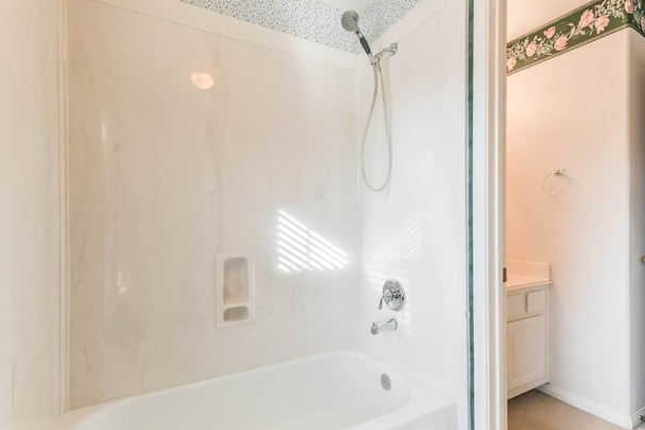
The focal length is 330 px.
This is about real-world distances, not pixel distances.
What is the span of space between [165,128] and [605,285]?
273cm

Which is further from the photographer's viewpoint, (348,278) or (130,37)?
(348,278)

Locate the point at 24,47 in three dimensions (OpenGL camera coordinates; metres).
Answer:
(-0.80, 0.45, -0.88)

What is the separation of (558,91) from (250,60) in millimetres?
2153

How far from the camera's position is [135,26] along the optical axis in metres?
1.48

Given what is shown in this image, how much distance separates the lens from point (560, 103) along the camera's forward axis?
91.3 inches

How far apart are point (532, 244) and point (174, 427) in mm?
2579

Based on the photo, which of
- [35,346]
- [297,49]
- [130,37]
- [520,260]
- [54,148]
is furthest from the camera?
[520,260]

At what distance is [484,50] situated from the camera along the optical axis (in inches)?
50.0

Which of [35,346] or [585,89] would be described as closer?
[35,346]

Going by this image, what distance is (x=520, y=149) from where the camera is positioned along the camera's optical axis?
8.43ft

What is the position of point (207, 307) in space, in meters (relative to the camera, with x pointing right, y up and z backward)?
(-0.57, -0.46, -1.61)

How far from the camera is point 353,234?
2.02m

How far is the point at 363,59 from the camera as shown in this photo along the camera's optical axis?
2008 mm

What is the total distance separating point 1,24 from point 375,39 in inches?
66.8

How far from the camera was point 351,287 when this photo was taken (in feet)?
6.62

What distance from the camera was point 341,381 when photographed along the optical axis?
1850 millimetres

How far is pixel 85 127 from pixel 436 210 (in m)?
1.56

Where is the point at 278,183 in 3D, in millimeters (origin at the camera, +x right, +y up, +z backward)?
(-240, 173, -1796)

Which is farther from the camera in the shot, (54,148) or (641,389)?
(641,389)

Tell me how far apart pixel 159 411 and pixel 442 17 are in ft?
7.06

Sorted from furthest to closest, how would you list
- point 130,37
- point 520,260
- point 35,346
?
point 520,260 > point 130,37 > point 35,346

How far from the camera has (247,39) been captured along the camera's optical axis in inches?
67.4
